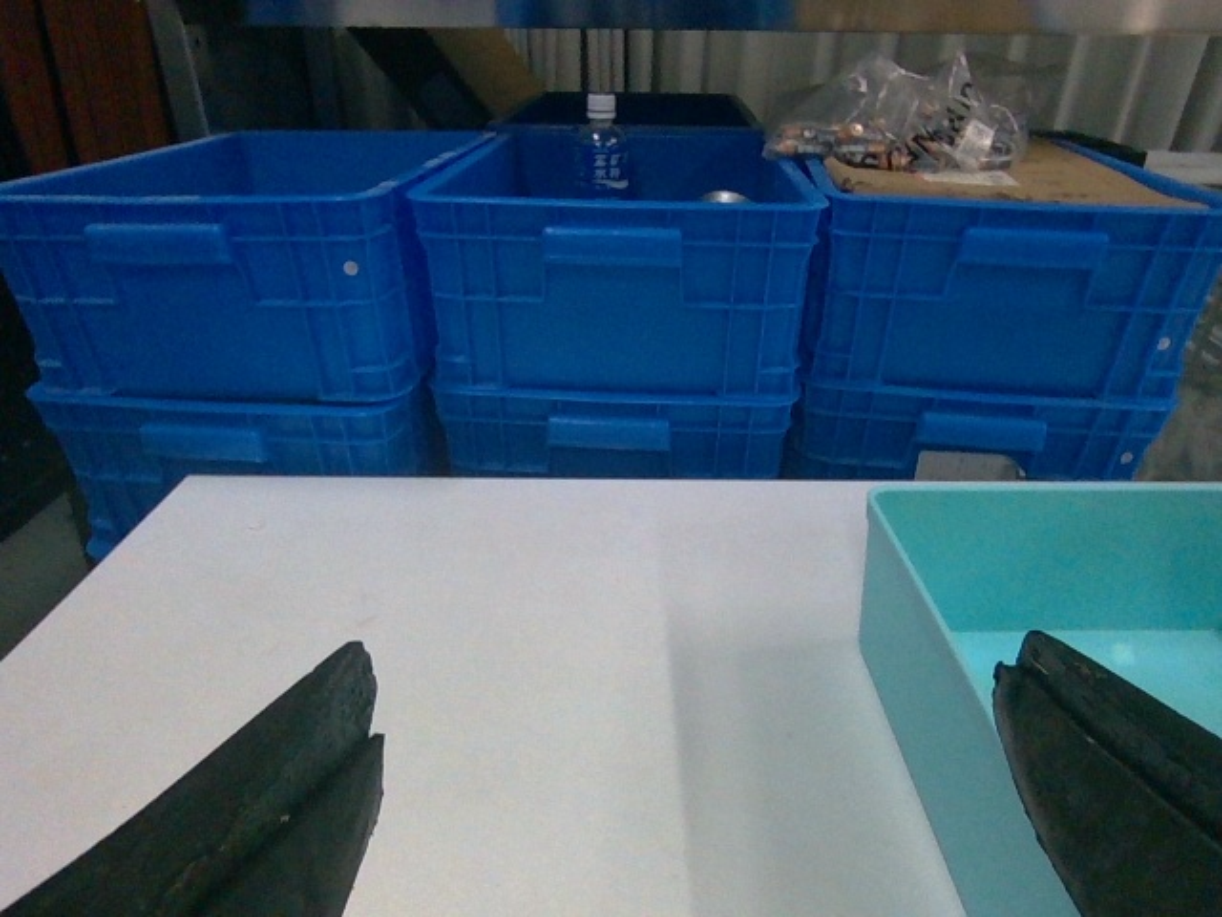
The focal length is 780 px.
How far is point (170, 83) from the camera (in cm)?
84.2
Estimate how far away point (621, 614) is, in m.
0.49
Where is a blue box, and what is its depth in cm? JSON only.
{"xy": [128, 447], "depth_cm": 64.3}
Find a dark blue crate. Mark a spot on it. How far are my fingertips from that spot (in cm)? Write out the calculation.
Where the fingertips would meet: pixel (696, 652), depth ≈ 10.0 cm
Dark blue crate: pixel (562, 434), depth ≈ 65.7 cm
Forward = object depth - fingertip depth = 65.7 - 10.0 = 55.7 cm
Right of the fingertips ≈ -6.5 cm
Down from the fingertips ≈ -5.9 cm
Total distance = √(forward² + right² + down²) = √(55.7² + (-6.5)² + (-5.9)²) = 56.4 cm
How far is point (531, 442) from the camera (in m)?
0.68
